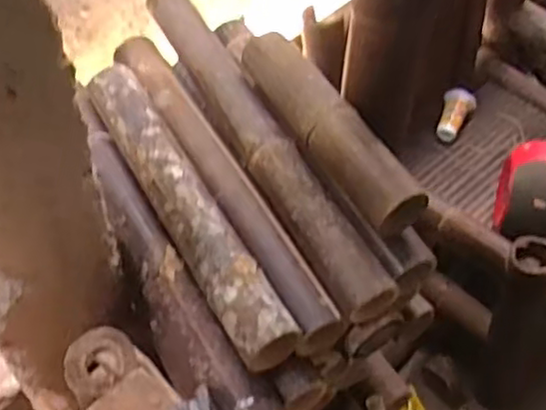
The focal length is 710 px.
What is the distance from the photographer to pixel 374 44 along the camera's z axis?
1489 millimetres

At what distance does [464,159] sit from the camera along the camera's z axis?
1529 millimetres

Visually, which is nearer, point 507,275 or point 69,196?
point 69,196

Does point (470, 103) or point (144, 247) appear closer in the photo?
point (144, 247)

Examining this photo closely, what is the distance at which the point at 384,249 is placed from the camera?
795 mm

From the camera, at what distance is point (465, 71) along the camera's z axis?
1.560m

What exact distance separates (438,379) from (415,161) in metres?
0.465

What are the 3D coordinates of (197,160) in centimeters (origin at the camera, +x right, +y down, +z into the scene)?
(-9.6, -5.6, 89.8)

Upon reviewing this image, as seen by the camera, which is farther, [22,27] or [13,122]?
[13,122]

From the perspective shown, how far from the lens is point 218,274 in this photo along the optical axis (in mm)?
762

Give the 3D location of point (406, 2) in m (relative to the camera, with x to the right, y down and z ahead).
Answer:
(0.277, -0.419, 1.461)

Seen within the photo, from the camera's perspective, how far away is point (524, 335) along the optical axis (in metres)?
1.225

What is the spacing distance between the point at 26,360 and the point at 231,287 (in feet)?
0.909

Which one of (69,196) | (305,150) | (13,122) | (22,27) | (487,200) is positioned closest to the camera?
(22,27)

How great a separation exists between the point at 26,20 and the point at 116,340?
0.268m

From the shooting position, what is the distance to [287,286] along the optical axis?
0.811m

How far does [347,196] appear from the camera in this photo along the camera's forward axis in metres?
0.818

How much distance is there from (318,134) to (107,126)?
28.0cm

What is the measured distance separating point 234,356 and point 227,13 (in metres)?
1.003

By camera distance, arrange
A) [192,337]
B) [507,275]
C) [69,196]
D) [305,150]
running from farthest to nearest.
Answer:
[507,275] → [305,150] → [192,337] → [69,196]

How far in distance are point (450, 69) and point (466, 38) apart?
7.3 cm

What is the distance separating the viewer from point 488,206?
143.7 centimetres

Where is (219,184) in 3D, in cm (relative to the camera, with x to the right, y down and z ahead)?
(-6.6, -2.5, 87.8)
